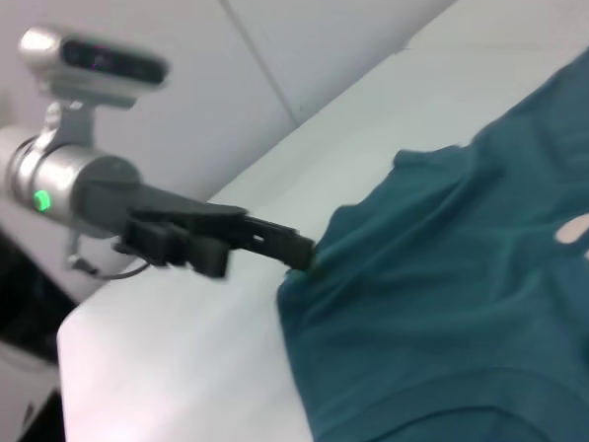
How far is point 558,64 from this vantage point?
21.96 inches

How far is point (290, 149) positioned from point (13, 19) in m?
0.366

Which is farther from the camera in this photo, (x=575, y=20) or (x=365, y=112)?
(x=365, y=112)

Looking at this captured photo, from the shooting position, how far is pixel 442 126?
59.5cm

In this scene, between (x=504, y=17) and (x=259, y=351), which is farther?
(x=504, y=17)

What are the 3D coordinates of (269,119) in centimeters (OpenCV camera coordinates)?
(-3.6, -14.8, 87.5)

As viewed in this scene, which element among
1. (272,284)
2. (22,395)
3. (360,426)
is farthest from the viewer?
(22,395)

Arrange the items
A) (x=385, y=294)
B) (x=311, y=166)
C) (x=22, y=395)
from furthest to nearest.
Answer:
(x=22, y=395) → (x=311, y=166) → (x=385, y=294)

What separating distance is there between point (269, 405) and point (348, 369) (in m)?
0.065

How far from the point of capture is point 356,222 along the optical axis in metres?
0.537

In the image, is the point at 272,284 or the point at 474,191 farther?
the point at 272,284

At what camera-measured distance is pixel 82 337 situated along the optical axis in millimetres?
707

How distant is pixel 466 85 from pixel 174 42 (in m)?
0.386

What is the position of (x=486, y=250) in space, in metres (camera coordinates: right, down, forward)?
(0.131, 0.020, 0.406)

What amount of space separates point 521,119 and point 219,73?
0.458 m

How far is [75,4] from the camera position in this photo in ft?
2.426

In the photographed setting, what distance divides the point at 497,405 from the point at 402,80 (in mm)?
527

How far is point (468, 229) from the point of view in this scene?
0.436m

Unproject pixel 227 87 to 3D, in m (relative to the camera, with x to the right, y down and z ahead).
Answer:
(-0.093, -0.187, 0.839)

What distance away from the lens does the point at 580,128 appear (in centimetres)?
45.7

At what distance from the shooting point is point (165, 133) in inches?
32.67

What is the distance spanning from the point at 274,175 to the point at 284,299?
28.4 cm

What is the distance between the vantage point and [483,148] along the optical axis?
1.633 feet
